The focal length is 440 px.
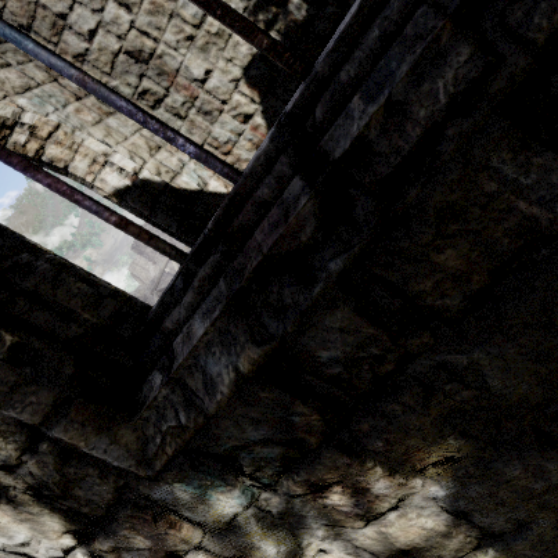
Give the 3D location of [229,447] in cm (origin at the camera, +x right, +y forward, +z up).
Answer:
(-17, 169, -58)

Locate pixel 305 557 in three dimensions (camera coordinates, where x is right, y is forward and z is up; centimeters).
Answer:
(12, 204, -114)

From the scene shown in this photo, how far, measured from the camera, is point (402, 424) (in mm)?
1506

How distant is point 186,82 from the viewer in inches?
246

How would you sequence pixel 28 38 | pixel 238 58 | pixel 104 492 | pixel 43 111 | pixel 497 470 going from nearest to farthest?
pixel 28 38 → pixel 497 470 → pixel 104 492 → pixel 43 111 → pixel 238 58

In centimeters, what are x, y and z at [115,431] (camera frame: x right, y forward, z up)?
(-56, 166, -51)

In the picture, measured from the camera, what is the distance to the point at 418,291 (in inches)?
46.9

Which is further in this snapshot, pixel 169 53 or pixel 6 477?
pixel 169 53

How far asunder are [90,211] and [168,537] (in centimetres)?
149

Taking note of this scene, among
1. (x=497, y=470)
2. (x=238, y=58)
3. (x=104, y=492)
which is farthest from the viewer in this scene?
(x=238, y=58)

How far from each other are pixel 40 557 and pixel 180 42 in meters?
5.87

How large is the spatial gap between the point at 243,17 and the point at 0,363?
1.34 meters

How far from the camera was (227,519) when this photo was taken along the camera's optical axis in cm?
197

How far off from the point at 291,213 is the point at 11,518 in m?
2.02

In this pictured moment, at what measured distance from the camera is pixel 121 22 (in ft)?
19.2

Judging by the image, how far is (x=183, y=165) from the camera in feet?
20.6

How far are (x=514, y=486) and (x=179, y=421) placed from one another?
3.80 feet

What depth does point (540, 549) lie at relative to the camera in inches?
71.0

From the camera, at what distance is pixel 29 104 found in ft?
17.2

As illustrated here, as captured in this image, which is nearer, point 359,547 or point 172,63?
point 359,547

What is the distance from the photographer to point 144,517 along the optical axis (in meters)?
2.03

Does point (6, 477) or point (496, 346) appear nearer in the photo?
point (496, 346)

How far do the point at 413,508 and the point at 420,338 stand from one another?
0.84m
